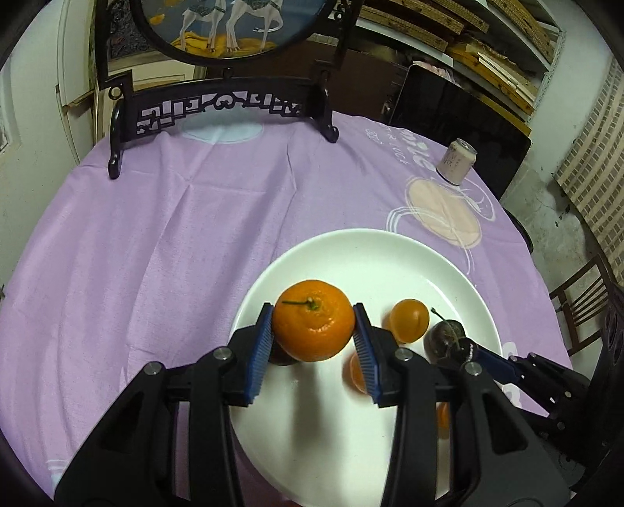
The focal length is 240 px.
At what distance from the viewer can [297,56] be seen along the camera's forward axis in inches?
30.37

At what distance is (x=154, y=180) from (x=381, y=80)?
103.4 cm

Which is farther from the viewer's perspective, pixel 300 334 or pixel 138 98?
pixel 138 98

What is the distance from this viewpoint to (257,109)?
14.33 inches

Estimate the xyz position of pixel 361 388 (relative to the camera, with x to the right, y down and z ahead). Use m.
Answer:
(0.035, 0.099, 0.145)

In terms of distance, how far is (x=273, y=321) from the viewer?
0.353ft

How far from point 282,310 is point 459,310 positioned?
20.9 cm

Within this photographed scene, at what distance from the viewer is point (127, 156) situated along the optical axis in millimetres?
272

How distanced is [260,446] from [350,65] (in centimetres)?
116.1

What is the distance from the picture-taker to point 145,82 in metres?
0.683

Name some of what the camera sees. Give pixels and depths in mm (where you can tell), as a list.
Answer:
- white plate [390, 249]: 230 mm
- large orange mandarin [312, 319]: 97 mm
- wooden chair [581, 296]
- purple cloth [136, 233]: 200 mm

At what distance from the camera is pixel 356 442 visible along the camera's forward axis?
0.434 ft

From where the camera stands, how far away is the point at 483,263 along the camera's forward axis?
0.976ft

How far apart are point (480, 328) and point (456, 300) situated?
4.3cm

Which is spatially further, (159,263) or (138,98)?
(138,98)

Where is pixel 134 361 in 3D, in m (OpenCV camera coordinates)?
(-0.135, 0.087, 0.129)

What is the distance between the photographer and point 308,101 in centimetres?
39.7

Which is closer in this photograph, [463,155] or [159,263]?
[159,263]
